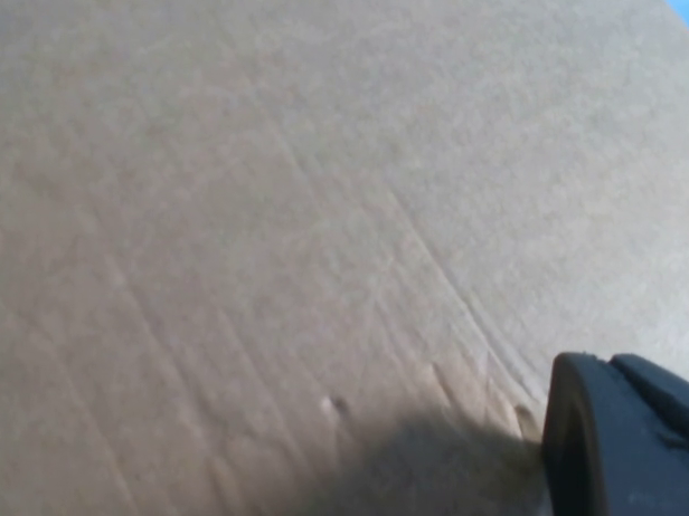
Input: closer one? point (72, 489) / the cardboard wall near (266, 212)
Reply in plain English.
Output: From the camera's viewpoint, the closer of point (72, 489) and the cardboard wall near (266, 212) is point (72, 489).
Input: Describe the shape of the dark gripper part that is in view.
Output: It is long and narrow with a rounded tip.
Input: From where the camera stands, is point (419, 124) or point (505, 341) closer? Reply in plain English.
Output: Comparing point (419, 124) and point (505, 341), the smaller distance from the camera belongs to point (505, 341).
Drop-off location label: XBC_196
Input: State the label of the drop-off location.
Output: XBC_196
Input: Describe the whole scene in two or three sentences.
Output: A brownish-grey surface that looks like cardboard fills most of the view, with creases and small dents running across it. A dark gripper finger pokes in at the lower right, and a shadow falls on the surface along the bottom. A small patch of bright blue shows in the top right corner.
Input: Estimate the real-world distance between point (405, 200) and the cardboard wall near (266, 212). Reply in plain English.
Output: Going straight from point (405, 200) to the cardboard wall near (266, 212) covers 3.1 centimetres.
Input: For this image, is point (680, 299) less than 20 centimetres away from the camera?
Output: yes
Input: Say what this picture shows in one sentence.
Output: A close-up of a creased, brown cardboard-like surface, with part of a dark gripper at the lower right and a bit of blue in the top right corner.
